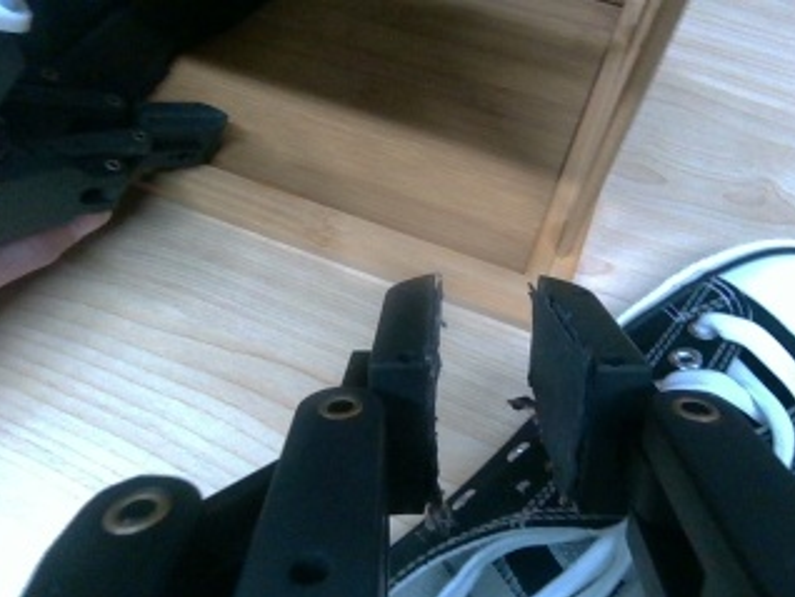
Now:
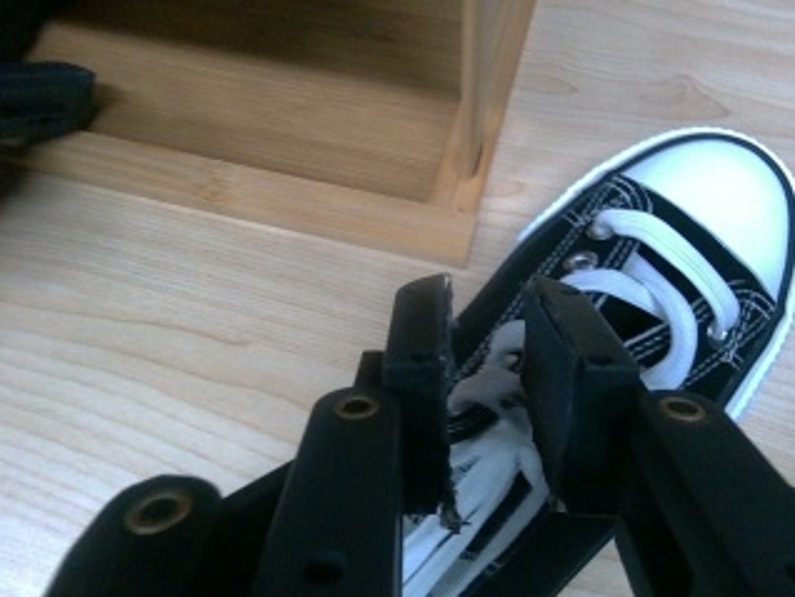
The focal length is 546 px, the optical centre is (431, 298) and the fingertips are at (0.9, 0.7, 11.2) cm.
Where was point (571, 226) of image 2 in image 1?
[671, 320]
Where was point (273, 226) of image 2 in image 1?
[377, 276]
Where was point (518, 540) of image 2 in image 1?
out of view
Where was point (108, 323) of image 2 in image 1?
[215, 350]
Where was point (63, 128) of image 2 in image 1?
[193, 162]
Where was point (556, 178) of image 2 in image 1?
[645, 264]
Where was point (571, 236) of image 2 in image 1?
[672, 330]
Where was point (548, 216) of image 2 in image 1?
[647, 305]
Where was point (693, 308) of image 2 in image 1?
[790, 415]
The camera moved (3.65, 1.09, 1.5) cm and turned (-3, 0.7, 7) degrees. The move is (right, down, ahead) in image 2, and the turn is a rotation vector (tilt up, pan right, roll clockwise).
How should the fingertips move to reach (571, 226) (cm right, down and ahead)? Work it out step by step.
In image 1: (671, 320)
Lens distortion: small
With the camera's turn undone = (671, 320) rotated by (3, -0.7, -7) degrees = (662, 263)
Shift in x = 662 - 571 = 91 px
Pixels from centre = 662 - 431 = 231 px
Depth = (focal length * move right - pixels from centre * move ahead) / shift = (546 * 3.65 - 231 * 1.5) / 91 = (1992.9 - 346.5) / 91 = 1646.4 / 91 = 18.1 cm
Right of the camera = (x - centre x) * depth / focal length = (571 - 431) * 18.1 / 546 = 4.6 cm
Down from the camera = (y - centre y) * depth / focal length = (226 - 298) * 18.1 / 546 = -2.4 cm
From the fingertips = (right, down, depth) - fingertips = (4.6, -2.4, 18.1) - (0.9, 0.7, 11.2) = (3.7, -3.1, 6.9) cm
Would the fingertips close on that exact spot? no
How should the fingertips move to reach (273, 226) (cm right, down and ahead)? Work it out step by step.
In image 1: (377, 276)
Lens distortion: small
With the camera's turn undone = (377, 276) rotated by (3, -0.7, -7) degrees = (366, 254)
Shift in x = 366 - 273 = 93 px
Pixels from centre = 366 - 431 = -65 px
Depth = (focal length * move right - pixels from centre * move ahead) / shift = (546 * 3.65 - (-65) * 1.5) / 93 = (1992.9 - (-97.5)) / 93 = 2090.4 / 93 = 22.5 cm
Right of the camera = (x - centre x) * depth / focal length = (273 - 431) * 22.5 / 546 = -6.5 cm
Down from the camera = (y - centre y) * depth / focal length = (226 - 298) * 22.5 / 546 = -3.0 cm
From the fingertips = (right, down, depth) - fingertips = (-6.5, -3.0, 22.5) - (0.9, 0.7, 11.2) = (-7.4, -3.7, 11.3) cm
Would the fingertips close on that exact spot? no
